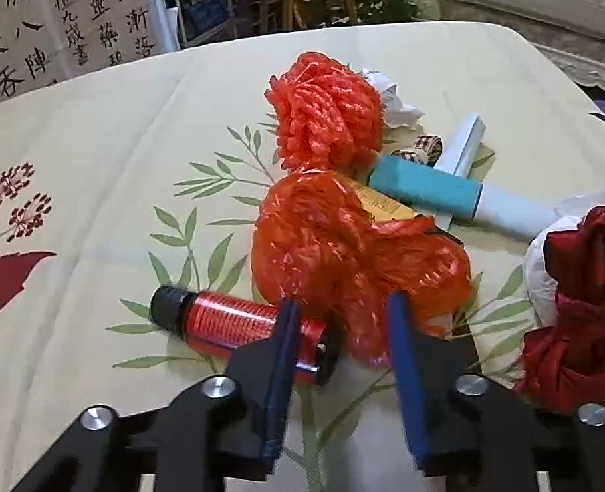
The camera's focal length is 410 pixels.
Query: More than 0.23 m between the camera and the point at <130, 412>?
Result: Nope.
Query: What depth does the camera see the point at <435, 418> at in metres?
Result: Roughly 0.073 m.
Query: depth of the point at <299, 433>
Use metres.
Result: It's about 0.130 m away.
